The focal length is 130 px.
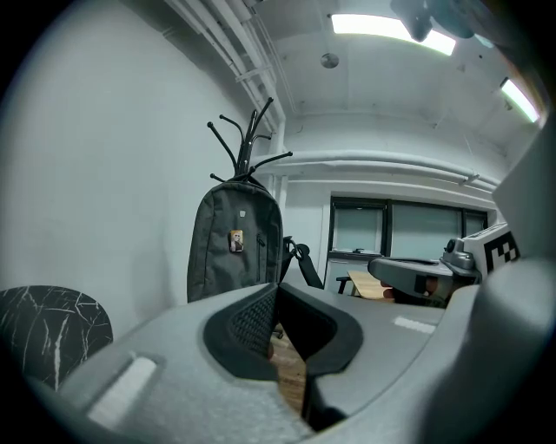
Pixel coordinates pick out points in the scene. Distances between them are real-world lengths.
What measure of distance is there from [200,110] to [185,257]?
1331 millimetres

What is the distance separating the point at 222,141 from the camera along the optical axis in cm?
41.8

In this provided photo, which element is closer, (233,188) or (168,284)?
(233,188)

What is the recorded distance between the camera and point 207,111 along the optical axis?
0.950m

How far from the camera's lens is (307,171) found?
156.8cm

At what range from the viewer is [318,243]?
1.706 m

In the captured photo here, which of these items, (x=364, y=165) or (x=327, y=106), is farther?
(x=327, y=106)

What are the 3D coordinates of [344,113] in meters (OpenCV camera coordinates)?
(1.054, -1.711, 1.598)

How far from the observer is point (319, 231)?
171.8cm

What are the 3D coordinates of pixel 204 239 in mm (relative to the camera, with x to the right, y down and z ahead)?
(-213, 56, 349)

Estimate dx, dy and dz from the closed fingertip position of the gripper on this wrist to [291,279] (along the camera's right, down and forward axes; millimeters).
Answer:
(179, 771, 1612)

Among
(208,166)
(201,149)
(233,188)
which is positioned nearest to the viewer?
(233,188)

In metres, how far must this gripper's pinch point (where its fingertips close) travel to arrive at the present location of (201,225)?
0.321

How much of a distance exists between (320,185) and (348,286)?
5.102 ft

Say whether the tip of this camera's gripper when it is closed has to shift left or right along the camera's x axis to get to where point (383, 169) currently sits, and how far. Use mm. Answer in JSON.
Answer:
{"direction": "right", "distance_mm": 1227}

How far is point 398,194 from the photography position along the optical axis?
148.2cm

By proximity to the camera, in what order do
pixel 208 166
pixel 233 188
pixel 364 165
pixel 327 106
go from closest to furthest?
pixel 233 188
pixel 208 166
pixel 364 165
pixel 327 106

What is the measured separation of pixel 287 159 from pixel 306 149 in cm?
49.1

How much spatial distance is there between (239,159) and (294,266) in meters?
1.548

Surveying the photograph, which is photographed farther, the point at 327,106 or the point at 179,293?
the point at 327,106

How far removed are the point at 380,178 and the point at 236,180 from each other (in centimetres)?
202.7

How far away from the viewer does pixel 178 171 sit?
0.838m

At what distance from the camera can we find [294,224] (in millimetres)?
1797

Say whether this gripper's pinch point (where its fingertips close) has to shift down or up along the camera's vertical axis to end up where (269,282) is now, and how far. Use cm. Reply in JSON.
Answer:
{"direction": "down", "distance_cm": 16.9}

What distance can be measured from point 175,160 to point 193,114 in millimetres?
473

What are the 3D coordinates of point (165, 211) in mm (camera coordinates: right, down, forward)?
(-814, -68, 777)

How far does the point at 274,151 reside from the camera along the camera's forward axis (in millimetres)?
1561
